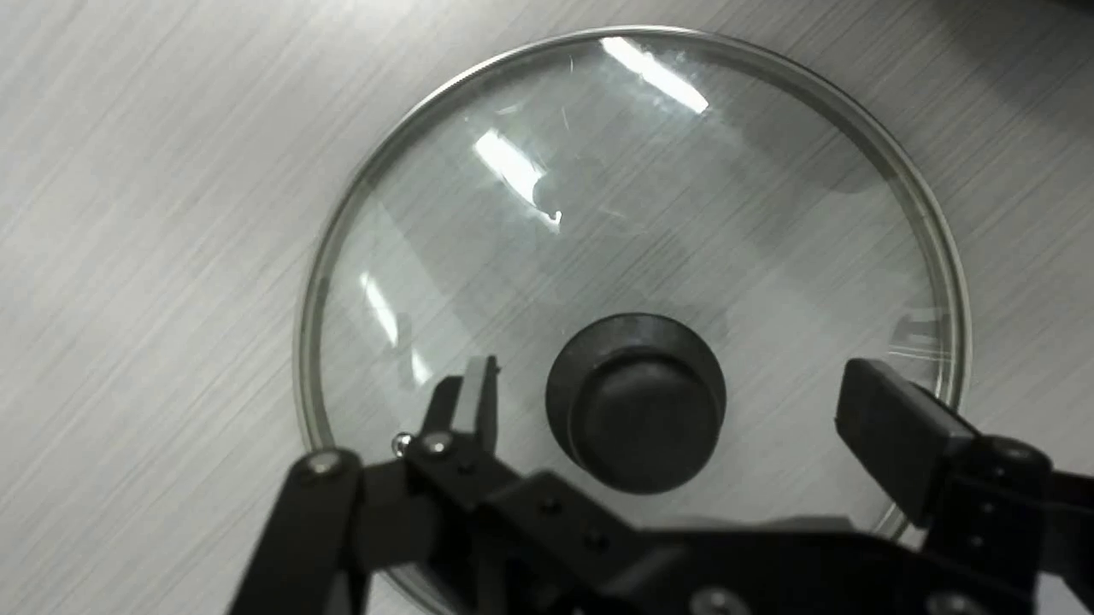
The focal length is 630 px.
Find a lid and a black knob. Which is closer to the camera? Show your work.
Lid: pixel (636, 172), depth ~ 22.9 cm
Black knob: pixel (636, 383), depth ~ 18.2 cm
Comparison: 18.2 < 22.9
Answer: black knob
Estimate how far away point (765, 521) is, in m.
0.249
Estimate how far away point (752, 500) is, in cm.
24.8
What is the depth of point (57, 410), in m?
0.260
